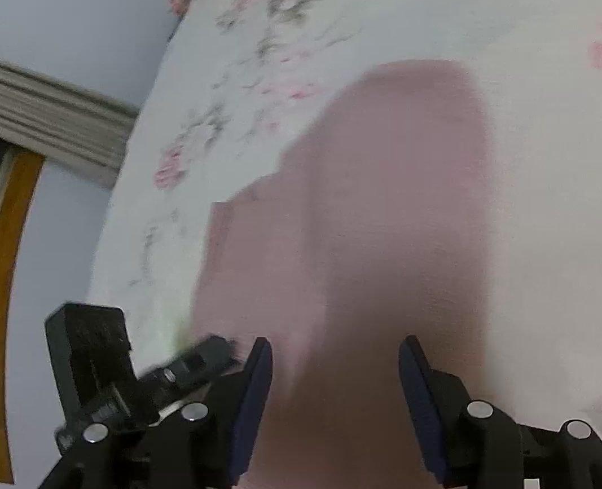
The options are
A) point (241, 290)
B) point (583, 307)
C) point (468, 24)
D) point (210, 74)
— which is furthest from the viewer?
point (210, 74)

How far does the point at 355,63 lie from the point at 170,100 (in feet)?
1.948

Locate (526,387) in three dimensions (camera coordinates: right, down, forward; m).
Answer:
(0.113, 0.073, 0.137)

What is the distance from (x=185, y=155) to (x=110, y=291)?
34.1cm

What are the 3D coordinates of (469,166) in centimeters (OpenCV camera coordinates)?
(10.8, -5.2, 20.1)

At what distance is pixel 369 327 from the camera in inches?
8.58

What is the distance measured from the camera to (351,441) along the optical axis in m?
0.200

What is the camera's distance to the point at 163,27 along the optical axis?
142.5 centimetres

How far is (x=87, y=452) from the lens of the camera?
58 mm

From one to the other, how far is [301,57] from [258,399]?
0.434 metres

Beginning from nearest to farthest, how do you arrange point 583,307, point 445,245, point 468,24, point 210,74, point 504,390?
point 583,307, point 504,390, point 445,245, point 468,24, point 210,74

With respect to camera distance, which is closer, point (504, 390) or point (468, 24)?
point (504, 390)

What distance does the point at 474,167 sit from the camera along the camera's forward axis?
0.650 feet

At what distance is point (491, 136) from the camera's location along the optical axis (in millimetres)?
193

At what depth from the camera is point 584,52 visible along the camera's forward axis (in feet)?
0.481

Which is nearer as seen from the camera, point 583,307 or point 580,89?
point 583,307

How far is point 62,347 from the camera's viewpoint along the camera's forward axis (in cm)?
19.2

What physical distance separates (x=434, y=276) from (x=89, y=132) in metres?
1.440

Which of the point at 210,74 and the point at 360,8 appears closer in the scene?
the point at 360,8

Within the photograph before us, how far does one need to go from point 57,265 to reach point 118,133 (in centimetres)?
59.5

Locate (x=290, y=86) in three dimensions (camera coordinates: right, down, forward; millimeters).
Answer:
(-17, -201, 408)

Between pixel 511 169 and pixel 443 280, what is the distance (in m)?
0.082

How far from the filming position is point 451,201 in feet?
0.670
